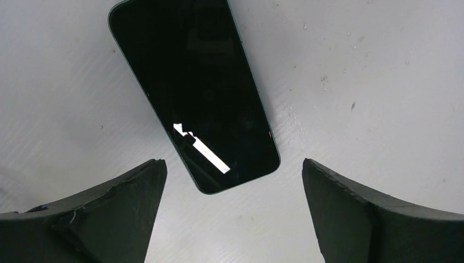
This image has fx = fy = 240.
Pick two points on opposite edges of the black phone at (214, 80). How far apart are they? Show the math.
Physical size ≈ 7.0 cm
Edges: (151, 104), (250, 68)
Apparent size = √((250 - 151)² + (104 - 68)²) = 105 px
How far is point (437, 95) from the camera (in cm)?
19.0
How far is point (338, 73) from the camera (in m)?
0.173
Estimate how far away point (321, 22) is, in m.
0.158
